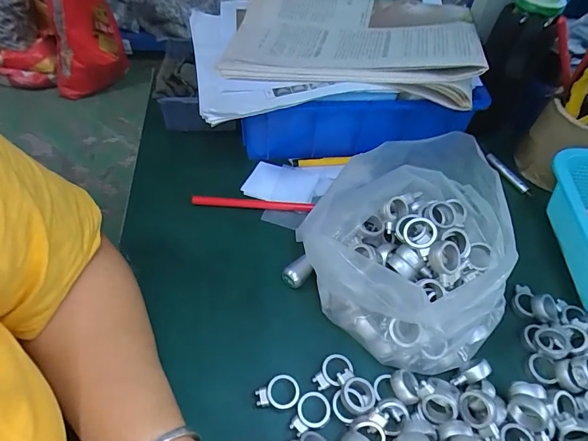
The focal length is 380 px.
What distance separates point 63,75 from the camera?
6.728 feet

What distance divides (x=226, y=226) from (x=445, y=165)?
229mm

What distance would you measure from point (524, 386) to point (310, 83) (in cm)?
33.4

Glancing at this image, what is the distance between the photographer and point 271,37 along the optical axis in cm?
46.7

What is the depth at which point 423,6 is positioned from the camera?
48.0 cm

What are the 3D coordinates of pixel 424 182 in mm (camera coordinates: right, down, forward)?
(119, -35, 346)

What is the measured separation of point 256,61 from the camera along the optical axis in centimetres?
42.8

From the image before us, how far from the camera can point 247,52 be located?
43.2 cm

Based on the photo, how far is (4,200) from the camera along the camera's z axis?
0.192 m

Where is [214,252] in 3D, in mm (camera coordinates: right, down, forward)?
(-81, 33, 391)

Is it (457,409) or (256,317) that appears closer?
(457,409)

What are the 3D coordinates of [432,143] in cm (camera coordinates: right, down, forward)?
(12.1, -6.8, 33.4)

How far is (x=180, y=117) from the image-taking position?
1.582 feet

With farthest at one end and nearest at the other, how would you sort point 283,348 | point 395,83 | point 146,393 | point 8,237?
point 395,83 → point 283,348 → point 146,393 → point 8,237

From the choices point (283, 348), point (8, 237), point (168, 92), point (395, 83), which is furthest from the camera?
point (168, 92)

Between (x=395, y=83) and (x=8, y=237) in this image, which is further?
(x=395, y=83)

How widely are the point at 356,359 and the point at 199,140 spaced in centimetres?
33.3

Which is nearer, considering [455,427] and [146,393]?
[146,393]

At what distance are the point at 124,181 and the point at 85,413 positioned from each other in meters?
1.484

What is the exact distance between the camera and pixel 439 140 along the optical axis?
331mm

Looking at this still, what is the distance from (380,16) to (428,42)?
0.329 ft

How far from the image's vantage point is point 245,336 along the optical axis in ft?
1.123

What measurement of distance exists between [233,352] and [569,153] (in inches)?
15.32
